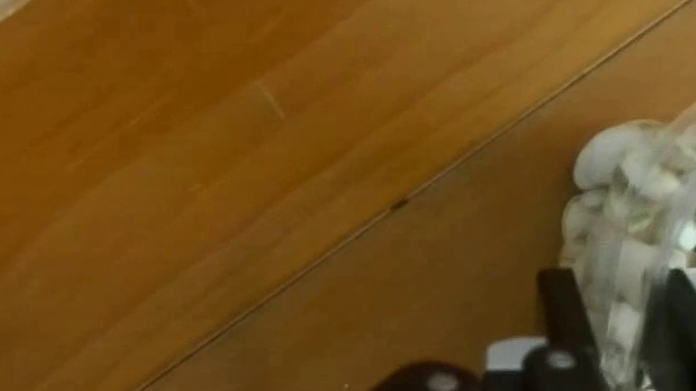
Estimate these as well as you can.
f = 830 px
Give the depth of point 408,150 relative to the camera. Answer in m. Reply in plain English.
The distance from the camera to point 408,150 is 0.199m.

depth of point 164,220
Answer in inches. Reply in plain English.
Point 164,220 lies at roughly 7.7in from the camera.

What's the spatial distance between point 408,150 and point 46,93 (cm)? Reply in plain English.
Going straight from point 408,150 to point 46,93 covers 7.8cm.

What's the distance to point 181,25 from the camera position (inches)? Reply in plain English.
The range from the camera to point 181,25 is 7.1in.

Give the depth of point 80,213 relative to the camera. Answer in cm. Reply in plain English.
In this image, the depth of point 80,213 is roughly 19.2cm.

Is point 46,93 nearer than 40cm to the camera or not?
Yep.

